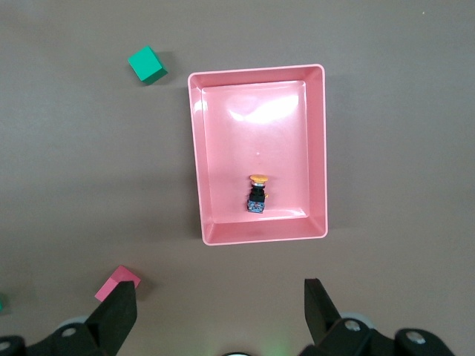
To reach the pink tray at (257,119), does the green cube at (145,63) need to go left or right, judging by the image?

Right

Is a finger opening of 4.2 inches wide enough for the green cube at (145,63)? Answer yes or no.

Yes

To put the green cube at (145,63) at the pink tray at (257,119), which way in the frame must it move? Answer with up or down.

Down

